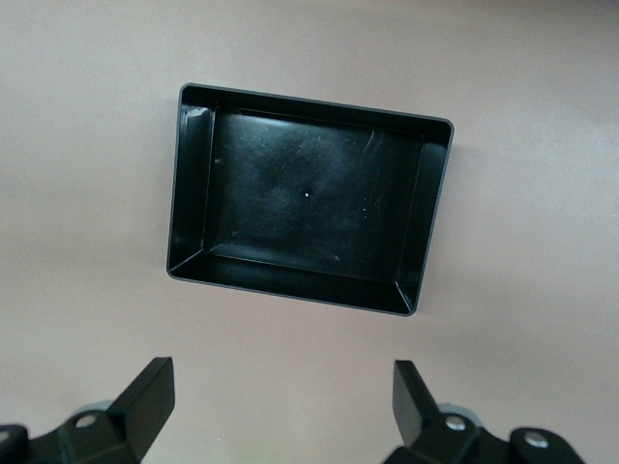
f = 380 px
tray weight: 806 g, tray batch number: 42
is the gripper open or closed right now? it's open, with a wide gap between the fingers.
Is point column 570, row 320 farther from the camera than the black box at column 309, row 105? Yes.
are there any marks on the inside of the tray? yeah, there are light scratches and scuffs on its bottom.
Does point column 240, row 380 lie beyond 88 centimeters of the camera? No.
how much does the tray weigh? 806 g
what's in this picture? an empty black rectangular tray sits on a plain light surface, with two dark gripper fingers poking in at the bottom.
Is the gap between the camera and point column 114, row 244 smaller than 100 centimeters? Yes.
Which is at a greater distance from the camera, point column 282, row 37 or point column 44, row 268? point column 44, row 268
